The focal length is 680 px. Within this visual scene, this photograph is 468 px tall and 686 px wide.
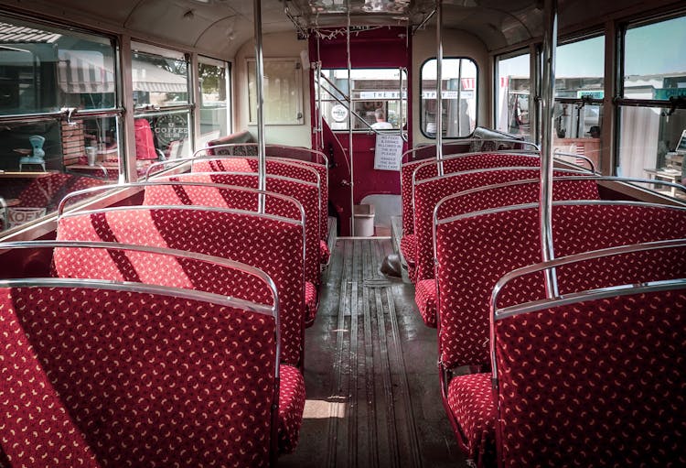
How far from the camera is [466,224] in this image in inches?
82.2

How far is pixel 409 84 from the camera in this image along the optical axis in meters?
7.13

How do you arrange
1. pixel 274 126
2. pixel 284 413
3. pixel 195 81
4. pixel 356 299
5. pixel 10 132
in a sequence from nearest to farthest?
pixel 284 413
pixel 10 132
pixel 356 299
pixel 195 81
pixel 274 126

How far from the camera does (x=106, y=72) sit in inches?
163

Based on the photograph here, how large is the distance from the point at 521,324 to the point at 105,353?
2.72ft

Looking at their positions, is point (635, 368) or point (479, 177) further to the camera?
point (479, 177)

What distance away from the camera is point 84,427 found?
1.39 meters

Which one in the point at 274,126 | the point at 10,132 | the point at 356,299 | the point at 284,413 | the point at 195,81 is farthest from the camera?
the point at 274,126

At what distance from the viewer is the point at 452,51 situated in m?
7.62

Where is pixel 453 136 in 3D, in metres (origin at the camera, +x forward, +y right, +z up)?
(7.57, 1.22, 1.08)

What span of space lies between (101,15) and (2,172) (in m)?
1.41

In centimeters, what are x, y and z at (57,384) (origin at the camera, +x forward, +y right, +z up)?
(138, -58, -30)

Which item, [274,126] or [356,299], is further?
[274,126]

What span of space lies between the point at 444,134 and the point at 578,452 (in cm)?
646

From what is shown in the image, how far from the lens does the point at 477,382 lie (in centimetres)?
185

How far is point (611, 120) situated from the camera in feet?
13.1

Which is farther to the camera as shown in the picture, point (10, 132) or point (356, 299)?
point (356, 299)

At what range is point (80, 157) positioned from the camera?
3756mm

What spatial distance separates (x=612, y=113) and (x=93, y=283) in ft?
11.3

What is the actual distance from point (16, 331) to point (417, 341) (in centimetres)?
241

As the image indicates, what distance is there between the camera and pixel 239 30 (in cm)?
711

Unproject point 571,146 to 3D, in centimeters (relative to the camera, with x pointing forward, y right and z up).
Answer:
(466, 156, 59)

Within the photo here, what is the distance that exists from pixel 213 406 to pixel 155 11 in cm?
395
